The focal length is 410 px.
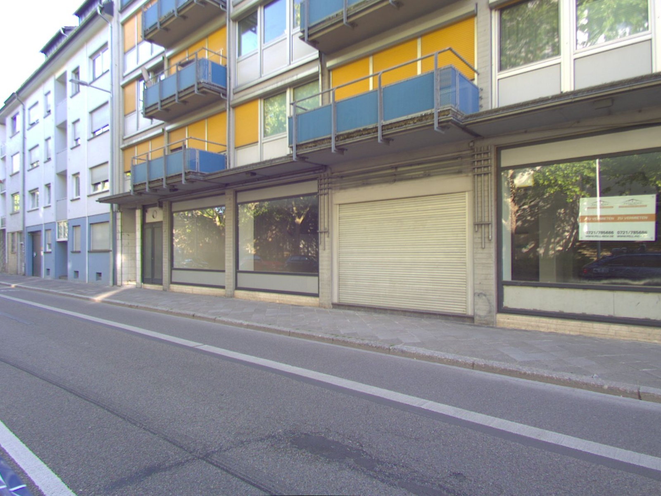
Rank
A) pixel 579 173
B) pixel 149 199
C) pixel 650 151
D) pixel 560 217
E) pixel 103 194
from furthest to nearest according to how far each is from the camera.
pixel 103 194 > pixel 149 199 > pixel 560 217 > pixel 579 173 > pixel 650 151

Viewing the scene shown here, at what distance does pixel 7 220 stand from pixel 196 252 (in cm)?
2452

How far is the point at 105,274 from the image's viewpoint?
746 inches

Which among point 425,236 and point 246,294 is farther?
point 246,294

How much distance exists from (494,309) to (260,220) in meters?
13.0

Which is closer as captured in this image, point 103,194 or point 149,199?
point 149,199

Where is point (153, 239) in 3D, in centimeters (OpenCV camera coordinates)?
(-716, -33, 1634)

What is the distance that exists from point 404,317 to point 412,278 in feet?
2.76

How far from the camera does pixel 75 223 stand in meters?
21.6

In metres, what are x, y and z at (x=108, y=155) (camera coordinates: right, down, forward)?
(-10.41, -4.22, 18.85)

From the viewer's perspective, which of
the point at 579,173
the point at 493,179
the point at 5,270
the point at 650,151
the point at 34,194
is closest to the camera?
the point at 650,151

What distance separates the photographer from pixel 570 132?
23.8 feet

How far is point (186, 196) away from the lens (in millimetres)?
14432

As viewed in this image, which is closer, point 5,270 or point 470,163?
point 470,163

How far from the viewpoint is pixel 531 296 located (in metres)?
7.62

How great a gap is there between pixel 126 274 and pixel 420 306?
14398mm

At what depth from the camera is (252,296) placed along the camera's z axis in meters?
12.4

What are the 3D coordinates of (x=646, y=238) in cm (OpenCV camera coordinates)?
(490, -15, 665)

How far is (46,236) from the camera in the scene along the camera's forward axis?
25.2 m

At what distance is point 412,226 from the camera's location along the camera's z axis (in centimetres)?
915

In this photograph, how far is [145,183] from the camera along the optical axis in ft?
45.6

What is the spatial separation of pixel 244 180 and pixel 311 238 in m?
9.88

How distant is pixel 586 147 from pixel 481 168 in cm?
169
